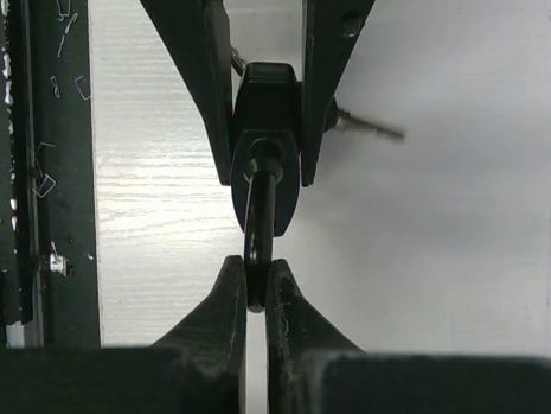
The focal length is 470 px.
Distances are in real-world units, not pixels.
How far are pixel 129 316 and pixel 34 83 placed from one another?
143mm

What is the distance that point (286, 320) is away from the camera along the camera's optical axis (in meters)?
0.093

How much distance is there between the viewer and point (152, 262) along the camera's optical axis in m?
0.248

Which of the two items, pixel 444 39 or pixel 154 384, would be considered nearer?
pixel 154 384

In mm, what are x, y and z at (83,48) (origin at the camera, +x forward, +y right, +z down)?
(257, -108, -89)

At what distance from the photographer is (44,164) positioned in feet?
0.864

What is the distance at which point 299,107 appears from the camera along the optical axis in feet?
0.587

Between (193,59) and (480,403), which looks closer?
(480,403)

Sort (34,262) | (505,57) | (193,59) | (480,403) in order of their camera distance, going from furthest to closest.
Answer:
1. (34,262)
2. (505,57)
3. (193,59)
4. (480,403)

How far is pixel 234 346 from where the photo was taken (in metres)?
0.080

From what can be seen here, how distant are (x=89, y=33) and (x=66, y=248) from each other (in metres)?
0.121

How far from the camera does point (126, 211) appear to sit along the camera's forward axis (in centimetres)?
24.7

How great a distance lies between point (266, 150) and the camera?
0.164 m

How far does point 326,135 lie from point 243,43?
0.209ft

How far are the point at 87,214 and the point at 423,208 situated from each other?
18.7 centimetres

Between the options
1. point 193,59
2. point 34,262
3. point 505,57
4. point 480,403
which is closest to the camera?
point 480,403

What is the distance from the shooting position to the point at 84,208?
26.5cm

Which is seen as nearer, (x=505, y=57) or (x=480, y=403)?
(x=480, y=403)

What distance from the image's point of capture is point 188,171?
245 mm

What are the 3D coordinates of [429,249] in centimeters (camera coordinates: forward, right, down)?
(24.2, 8.0, 2.2)

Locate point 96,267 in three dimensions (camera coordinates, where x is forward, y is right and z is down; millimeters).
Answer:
(267, -105, 35)

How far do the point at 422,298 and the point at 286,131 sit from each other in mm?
131

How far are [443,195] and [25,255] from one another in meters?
0.230
